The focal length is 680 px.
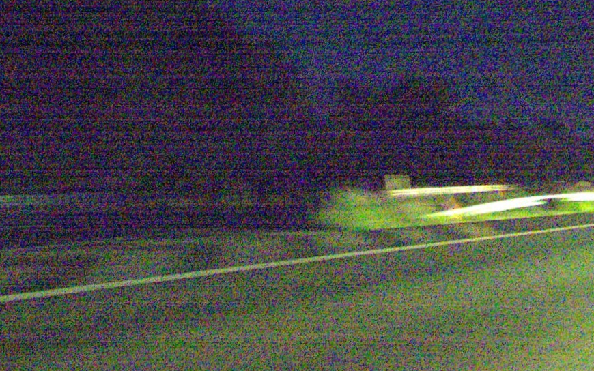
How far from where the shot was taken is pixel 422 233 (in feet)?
56.5

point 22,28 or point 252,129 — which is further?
point 252,129

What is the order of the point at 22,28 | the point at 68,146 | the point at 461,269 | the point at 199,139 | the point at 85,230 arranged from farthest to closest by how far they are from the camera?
the point at 199,139, the point at 68,146, the point at 22,28, the point at 85,230, the point at 461,269

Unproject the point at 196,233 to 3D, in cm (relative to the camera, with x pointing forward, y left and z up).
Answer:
(1527, 229, -105)

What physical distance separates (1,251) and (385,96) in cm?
5590

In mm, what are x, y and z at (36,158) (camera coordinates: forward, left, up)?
(22985, 9230, 920)

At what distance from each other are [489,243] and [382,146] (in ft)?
135

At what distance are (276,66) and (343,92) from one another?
19.4 meters

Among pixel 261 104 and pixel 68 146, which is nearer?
pixel 68 146

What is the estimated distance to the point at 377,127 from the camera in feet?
181

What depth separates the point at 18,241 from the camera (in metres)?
12.7

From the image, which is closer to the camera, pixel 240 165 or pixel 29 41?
pixel 29 41

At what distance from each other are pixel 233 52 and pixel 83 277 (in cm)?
2867

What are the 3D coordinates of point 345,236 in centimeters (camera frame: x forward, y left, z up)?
(1563, -103, -110)

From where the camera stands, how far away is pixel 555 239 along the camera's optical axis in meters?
17.1

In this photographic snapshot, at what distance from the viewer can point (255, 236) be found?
15.1m

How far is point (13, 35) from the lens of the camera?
73.2 feet

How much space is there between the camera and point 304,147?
38.9 metres

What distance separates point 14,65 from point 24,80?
3.28 ft

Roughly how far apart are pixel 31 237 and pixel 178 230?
365 cm

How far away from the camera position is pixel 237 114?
35855mm

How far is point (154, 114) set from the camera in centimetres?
2697

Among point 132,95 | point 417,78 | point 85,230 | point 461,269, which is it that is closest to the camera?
point 461,269
